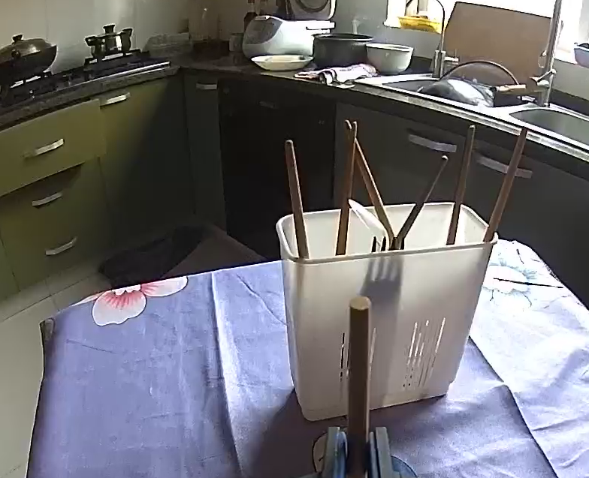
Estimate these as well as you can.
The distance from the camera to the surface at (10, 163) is 138.5 cm.
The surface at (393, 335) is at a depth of 31.9 cm.
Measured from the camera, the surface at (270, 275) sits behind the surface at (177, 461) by 22.1 cm.
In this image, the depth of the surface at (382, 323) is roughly 31.0 cm.
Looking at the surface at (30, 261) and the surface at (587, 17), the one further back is the surface at (30, 261).
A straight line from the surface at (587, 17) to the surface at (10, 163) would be 193.0 cm long.
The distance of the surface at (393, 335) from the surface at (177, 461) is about 19.5 cm.
